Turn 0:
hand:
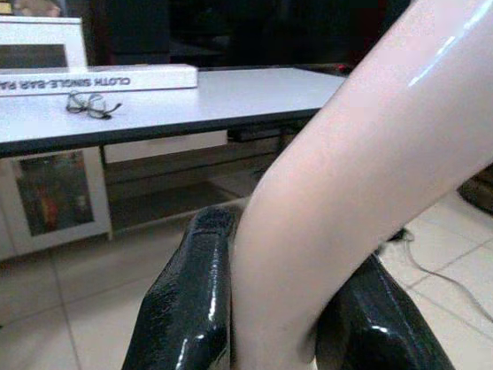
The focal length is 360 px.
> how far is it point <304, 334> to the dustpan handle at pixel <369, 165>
3.5 centimeters
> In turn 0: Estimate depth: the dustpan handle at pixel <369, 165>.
5.7 centimeters
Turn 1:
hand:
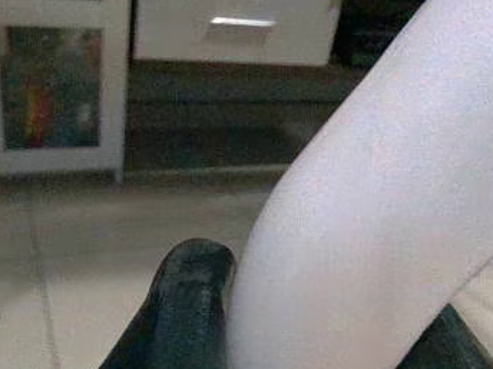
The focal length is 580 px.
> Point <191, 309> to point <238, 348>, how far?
0.7 centimeters
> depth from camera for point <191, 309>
7.0 centimeters
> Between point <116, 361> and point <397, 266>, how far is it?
3.2 centimeters
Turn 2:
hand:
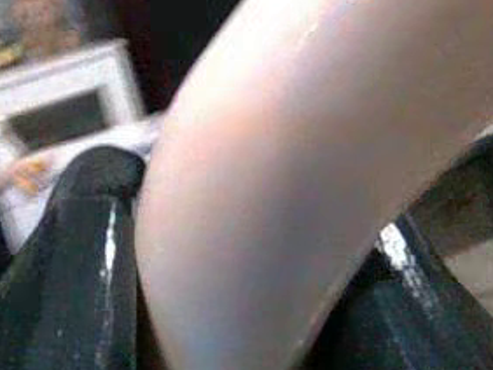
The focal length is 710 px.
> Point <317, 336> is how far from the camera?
6.9 centimeters
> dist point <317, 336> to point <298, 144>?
2.0 centimeters
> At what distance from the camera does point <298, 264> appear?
6.2 centimeters
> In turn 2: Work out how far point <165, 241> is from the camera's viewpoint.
6.5 centimeters
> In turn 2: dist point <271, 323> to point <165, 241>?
1.2 centimeters
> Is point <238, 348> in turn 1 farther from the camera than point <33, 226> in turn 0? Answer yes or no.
no
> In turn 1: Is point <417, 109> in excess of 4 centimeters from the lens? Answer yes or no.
yes
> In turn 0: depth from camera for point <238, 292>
6.7 centimeters
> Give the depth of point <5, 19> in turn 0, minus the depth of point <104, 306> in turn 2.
85.5 centimeters
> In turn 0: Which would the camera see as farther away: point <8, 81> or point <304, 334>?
point <8, 81>
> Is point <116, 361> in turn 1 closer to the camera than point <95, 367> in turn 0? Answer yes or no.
yes
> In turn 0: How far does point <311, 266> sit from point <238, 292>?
1.6 centimeters
